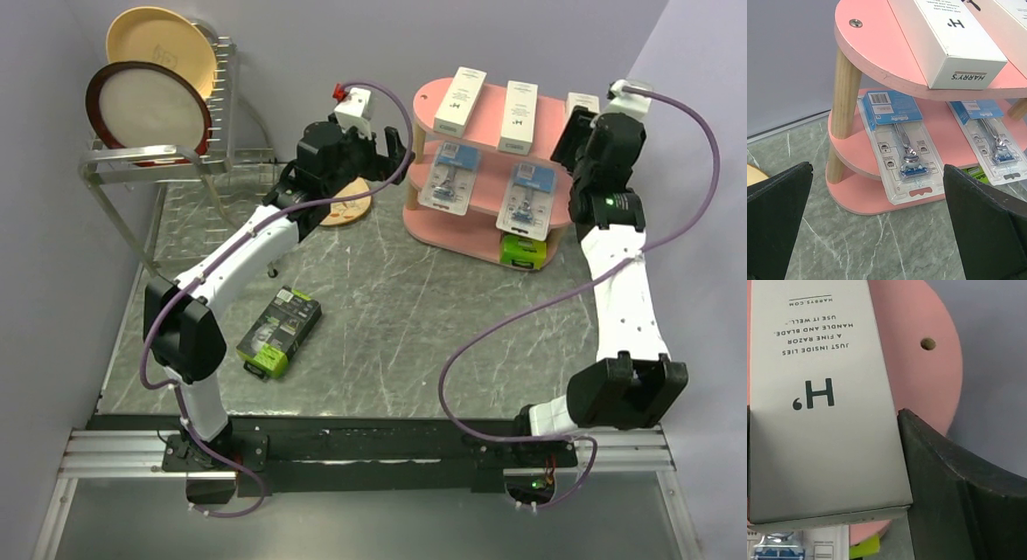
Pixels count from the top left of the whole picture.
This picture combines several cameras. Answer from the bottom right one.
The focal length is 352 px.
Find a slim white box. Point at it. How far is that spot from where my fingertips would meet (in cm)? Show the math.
Where the fingertips would meet: pixel (825, 416), depth ≈ 14.9 cm
Slim white box: pixel (827, 367), depth ≈ 14.3 cm
Forward = object depth − fingertip depth = 14.3 − 14.9 = -0.6 cm
Right of the fingertips ≈ 0.1 cm
Down from the fingertips ≈ -2.1 cm
Total distance = √(forward² + right² + down²) = √((-0.6)² + 0.1² + (-2.1)²) = 2.2 cm
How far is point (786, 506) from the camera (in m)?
0.12
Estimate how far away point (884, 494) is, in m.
0.12
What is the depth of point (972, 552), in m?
0.07
